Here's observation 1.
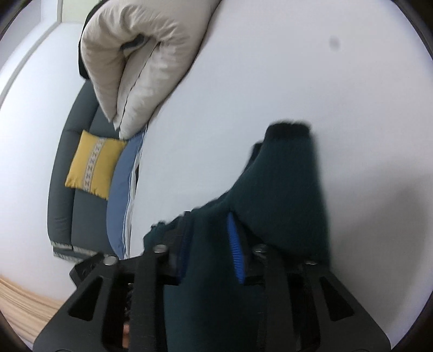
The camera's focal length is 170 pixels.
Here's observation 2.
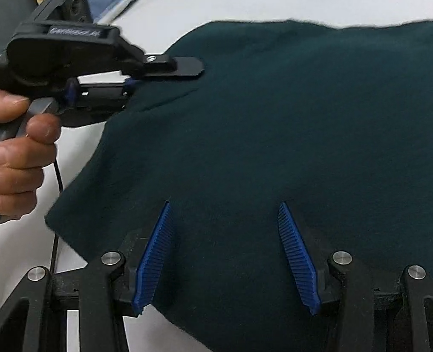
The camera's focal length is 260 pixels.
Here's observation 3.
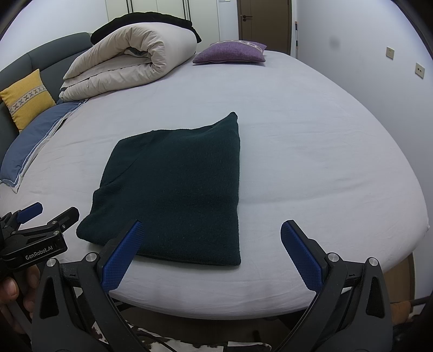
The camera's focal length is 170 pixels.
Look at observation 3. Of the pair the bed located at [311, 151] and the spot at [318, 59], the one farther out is the spot at [318, 59].
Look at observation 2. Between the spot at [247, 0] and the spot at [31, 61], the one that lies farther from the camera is the spot at [247, 0].
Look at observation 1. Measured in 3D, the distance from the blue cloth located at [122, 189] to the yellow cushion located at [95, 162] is eighteen inches.
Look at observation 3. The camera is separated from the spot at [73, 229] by seven inches.
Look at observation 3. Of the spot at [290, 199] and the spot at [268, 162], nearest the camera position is the spot at [290, 199].
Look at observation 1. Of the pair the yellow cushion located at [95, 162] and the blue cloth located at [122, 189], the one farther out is the yellow cushion.
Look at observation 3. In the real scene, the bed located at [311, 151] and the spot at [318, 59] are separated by eighty-eight inches, point to point.
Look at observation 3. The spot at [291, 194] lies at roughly eight inches from the camera.
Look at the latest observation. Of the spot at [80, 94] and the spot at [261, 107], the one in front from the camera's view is the spot at [261, 107].
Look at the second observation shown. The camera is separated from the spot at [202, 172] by six inches.
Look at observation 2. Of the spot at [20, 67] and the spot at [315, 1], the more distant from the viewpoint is the spot at [315, 1].
